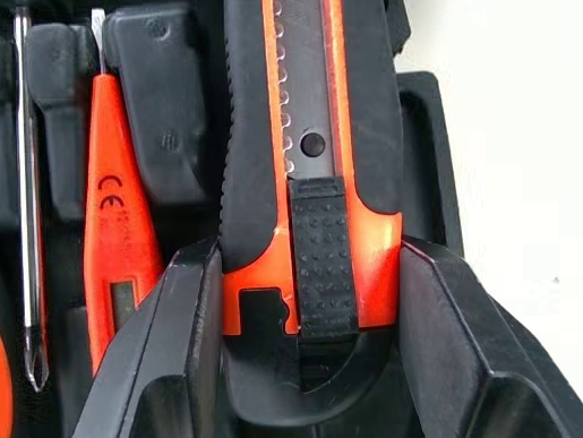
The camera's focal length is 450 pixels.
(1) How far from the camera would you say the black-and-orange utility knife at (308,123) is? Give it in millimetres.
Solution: Close to 87 mm.
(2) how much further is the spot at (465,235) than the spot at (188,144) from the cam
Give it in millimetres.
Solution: It's 25 mm deeper.
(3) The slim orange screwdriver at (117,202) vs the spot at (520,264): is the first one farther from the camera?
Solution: No.
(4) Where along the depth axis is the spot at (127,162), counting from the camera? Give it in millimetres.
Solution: 105 mm from the camera.
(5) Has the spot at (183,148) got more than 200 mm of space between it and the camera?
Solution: No.
